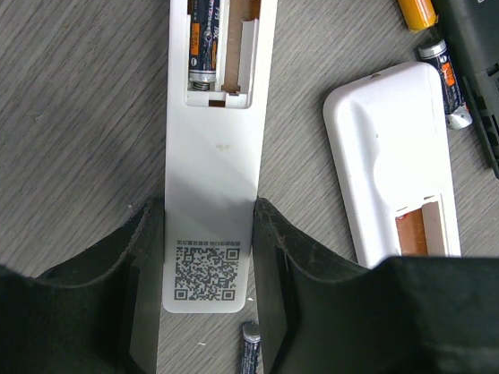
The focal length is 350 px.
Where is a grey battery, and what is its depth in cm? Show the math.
Location: (434, 52)
Endpoints: (429, 40), (460, 128)
Apparent size = √((460 - 429)² + (128 - 40)²) = 93 px
Actual size ≈ 4.2 cm
Distance = focal length · actual size / apparent size = 350 · 4.2 / 93 = 15.8 cm
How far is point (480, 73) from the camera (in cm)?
14.6
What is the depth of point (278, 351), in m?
0.082
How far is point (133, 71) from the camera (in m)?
0.135
